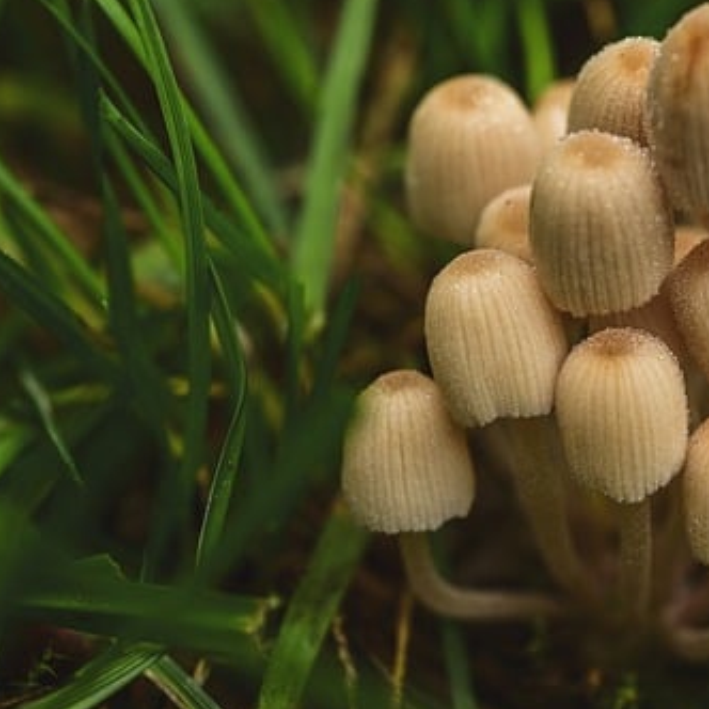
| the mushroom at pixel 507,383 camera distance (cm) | 15 |
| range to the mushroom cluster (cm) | 16 |
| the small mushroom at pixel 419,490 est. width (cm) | 1 |
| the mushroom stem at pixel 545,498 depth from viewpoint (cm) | 16 |
